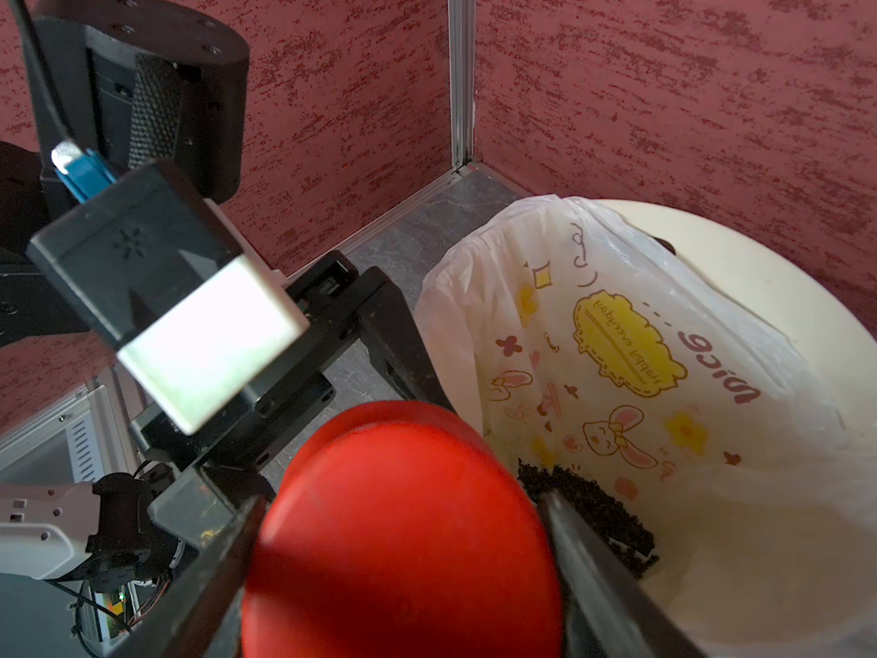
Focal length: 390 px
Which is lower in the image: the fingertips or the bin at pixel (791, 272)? the fingertips
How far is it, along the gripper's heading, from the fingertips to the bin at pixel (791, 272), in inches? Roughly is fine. 7
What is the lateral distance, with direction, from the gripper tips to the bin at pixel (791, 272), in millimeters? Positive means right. 256
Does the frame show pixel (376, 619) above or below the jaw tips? below
